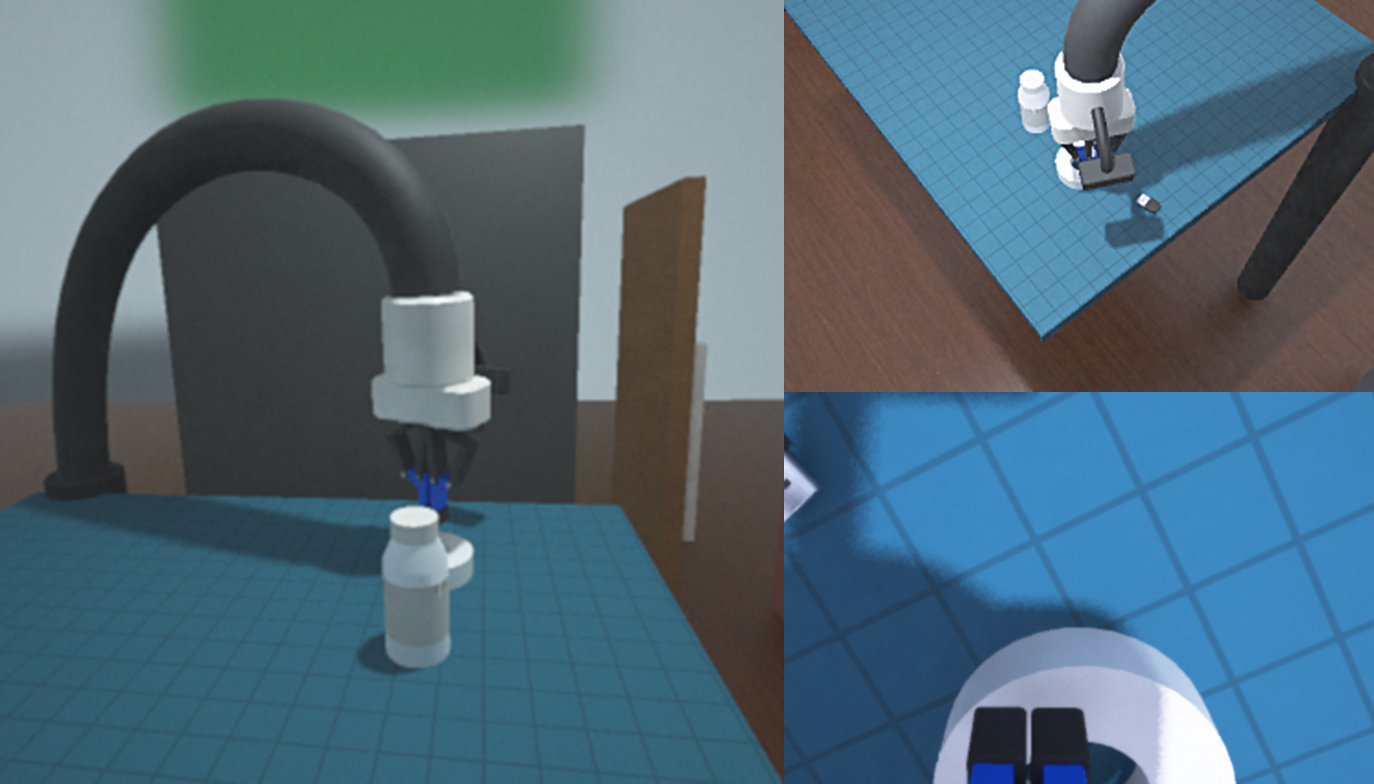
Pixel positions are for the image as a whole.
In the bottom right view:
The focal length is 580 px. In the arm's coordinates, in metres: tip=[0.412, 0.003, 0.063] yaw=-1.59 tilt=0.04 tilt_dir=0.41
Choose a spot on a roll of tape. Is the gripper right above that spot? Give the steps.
Roll of tape: pixel (1114, 702)
Where the gripper would land: (1030, 706)
Offset right in the image ≈ 0.018 m
Offset up in the image ≈ 0.001 m
Image right, in the arm's axes = (cos(yaw), sin(yaw)) = (cos(-1.59), sin(-1.59)) = (-0.019, -1.000)
Image up, in the arm's axes = (-sin(yaw), cos(yaw)) = (1.000, -0.019)
Move = offset right * image right + offset up * image up = 0.018 * (-0.019, -1.000) + 0.001 * (1.000, -0.019) = (0.001, -0.018) m
Goal = tip + move = (0.412, 0.003) + (0.001, -0.018) = (0.413, -0.015) m
Distance to move = sqrt(0.001^2 + (-0.018)^2) = 0.018 m
Lined up (within 0.02 m)? 0.018 < 0.02, so yes
